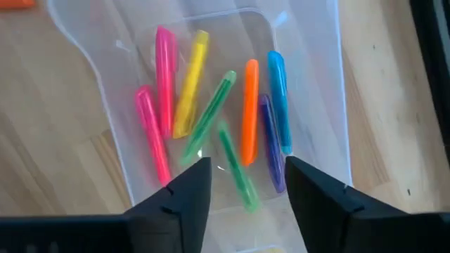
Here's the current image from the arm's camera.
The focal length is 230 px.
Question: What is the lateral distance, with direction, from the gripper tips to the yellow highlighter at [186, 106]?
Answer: Just about 46 mm to the left.

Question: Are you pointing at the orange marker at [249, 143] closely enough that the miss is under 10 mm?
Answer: nope

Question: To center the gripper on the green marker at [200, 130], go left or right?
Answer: It's left for the green marker at [200, 130].

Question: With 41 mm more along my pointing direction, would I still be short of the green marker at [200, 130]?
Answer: yep

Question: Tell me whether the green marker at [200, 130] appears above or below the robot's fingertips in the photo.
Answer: In the photo, the green marker at [200, 130] is above the robot's fingertips.

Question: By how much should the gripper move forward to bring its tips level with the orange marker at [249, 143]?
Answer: The orange marker at [249, 143]: 85 mm.

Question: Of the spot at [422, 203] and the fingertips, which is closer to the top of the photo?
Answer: The fingertips are nearer the top of the photo than the spot at [422, 203].

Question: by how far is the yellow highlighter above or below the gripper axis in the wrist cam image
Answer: Estimate: 5 mm up.

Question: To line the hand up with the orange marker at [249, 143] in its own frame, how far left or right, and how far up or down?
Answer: It's 7 mm to the right and 27 mm down.

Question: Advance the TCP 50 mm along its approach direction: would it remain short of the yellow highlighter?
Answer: yep

